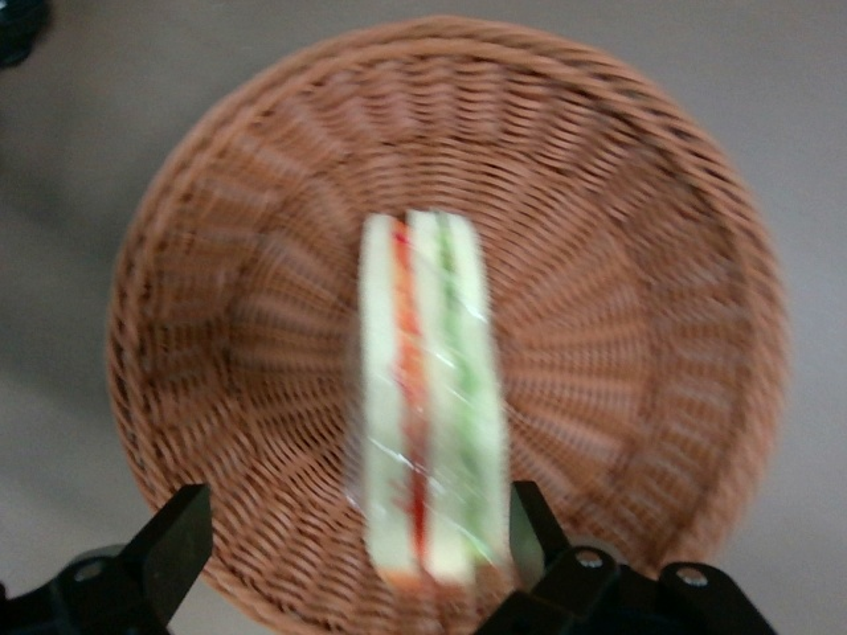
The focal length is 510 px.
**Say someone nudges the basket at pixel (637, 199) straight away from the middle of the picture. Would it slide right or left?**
Right

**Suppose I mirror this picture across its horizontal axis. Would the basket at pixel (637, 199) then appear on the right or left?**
Right

